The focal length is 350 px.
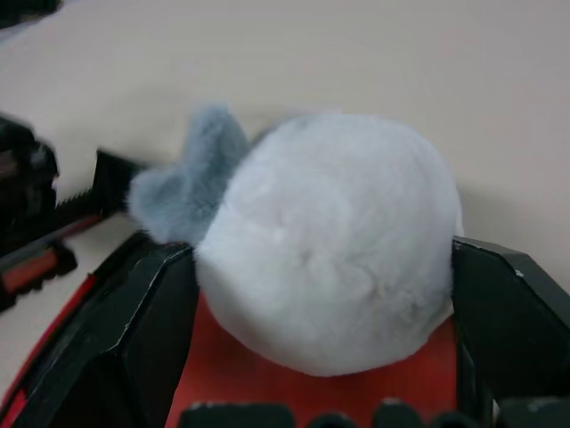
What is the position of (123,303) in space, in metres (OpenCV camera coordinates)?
(-0.029, 0.017, 0.065)

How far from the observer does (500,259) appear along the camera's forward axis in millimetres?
73

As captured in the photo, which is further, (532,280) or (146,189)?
(146,189)

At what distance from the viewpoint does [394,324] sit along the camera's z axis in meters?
0.083

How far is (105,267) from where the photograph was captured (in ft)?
0.556

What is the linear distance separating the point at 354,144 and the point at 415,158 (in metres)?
0.015

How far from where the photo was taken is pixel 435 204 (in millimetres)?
84

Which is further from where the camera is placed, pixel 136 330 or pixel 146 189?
pixel 146 189

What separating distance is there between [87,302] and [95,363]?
120 millimetres

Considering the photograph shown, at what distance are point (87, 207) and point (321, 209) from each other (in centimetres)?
12.3

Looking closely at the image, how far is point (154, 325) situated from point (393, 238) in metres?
0.053

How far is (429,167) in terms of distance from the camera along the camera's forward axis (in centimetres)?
8.7

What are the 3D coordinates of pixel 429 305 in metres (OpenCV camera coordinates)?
(0.037, 0.023, 0.086)

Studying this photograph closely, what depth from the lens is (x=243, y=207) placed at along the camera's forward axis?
0.083 meters

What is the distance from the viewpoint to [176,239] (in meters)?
0.101

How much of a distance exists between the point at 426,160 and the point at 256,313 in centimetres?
5.6

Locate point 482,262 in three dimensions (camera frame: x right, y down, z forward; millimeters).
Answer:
(45, 11, 78)

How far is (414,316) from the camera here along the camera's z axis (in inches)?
3.35

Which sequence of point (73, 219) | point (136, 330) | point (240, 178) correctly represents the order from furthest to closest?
1. point (73, 219)
2. point (240, 178)
3. point (136, 330)

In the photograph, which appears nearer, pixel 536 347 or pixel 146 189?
pixel 536 347

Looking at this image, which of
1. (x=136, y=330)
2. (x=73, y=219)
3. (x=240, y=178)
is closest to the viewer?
(x=136, y=330)

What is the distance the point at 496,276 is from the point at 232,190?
0.061 metres

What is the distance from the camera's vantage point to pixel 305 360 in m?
0.084
